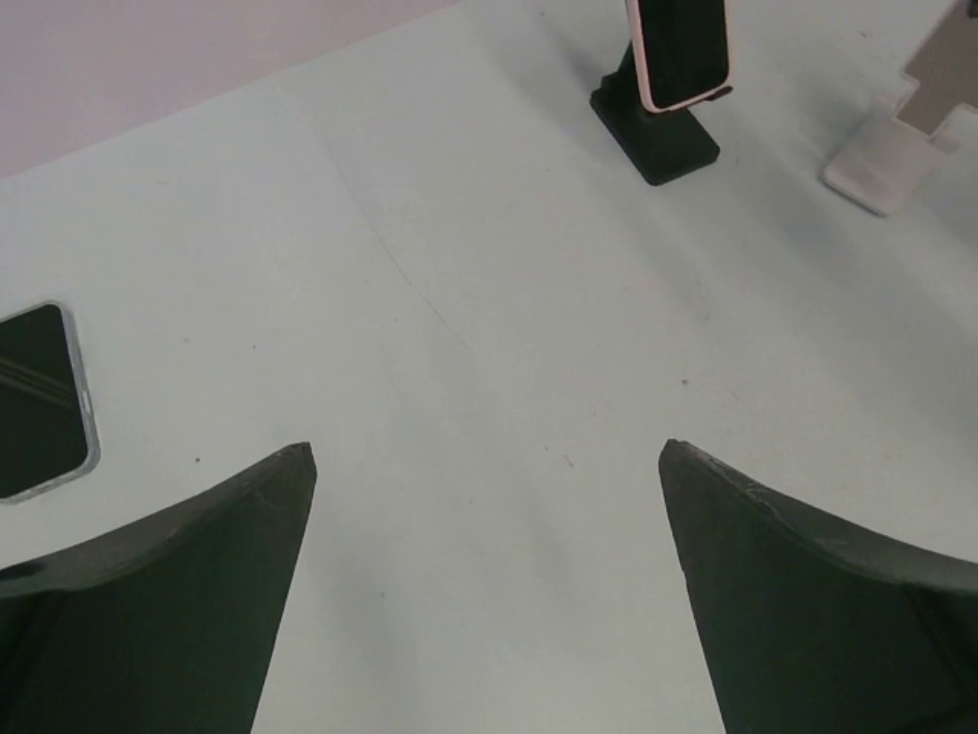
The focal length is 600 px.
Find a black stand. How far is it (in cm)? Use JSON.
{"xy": [667, 146], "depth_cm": 51.1}
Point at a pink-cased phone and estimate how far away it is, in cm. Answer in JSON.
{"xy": [639, 61], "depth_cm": 43.7}
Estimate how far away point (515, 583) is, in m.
0.39
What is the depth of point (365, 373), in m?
0.45
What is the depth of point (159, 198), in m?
0.52
